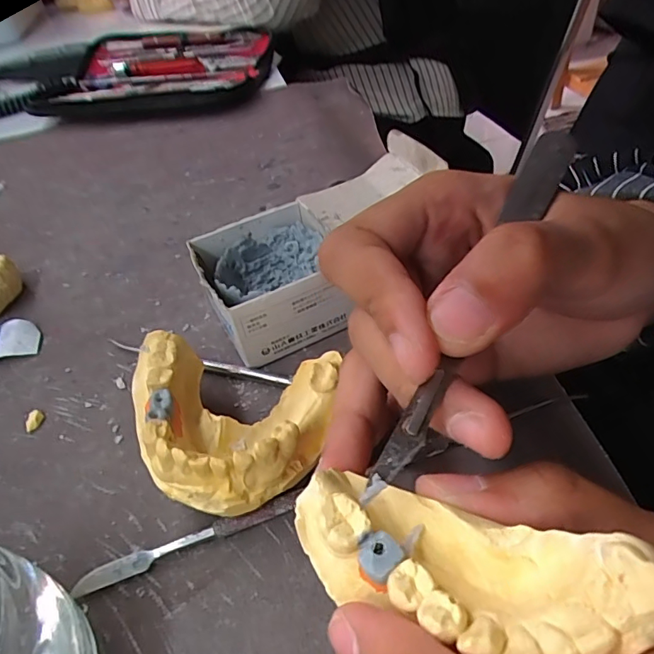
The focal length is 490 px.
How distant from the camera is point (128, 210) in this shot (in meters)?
0.304

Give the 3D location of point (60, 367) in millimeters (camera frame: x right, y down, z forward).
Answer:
(-117, 18, 214)

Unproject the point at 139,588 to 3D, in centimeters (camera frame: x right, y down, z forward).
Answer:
(-5.6, 7.8, 14.5)

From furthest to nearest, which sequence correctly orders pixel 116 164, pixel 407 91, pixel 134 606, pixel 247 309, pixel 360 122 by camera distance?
pixel 407 91
pixel 360 122
pixel 116 164
pixel 247 309
pixel 134 606

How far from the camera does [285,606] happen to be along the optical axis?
0.138 m

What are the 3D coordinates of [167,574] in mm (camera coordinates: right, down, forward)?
(-48, 75, 147)

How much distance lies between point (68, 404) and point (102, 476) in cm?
4.2

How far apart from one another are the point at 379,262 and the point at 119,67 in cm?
46.1

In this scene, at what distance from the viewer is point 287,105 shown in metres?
0.389

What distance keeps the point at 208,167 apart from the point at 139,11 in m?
0.485

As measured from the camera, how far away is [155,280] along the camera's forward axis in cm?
25.2

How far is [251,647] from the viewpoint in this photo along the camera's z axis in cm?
13.2

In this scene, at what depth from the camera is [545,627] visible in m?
0.073

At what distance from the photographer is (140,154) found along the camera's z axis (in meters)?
0.359

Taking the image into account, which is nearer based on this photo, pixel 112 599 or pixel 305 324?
pixel 112 599

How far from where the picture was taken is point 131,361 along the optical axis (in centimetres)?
21.3

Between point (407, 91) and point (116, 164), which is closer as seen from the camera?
point (116, 164)

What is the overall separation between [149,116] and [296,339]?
29.9 cm

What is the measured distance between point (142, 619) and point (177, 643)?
0.043 feet

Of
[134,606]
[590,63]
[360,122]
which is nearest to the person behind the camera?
[134,606]

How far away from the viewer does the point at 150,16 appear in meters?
0.636

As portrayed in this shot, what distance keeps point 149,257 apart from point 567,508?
23.5 centimetres

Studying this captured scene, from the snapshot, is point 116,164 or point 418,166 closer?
point 418,166
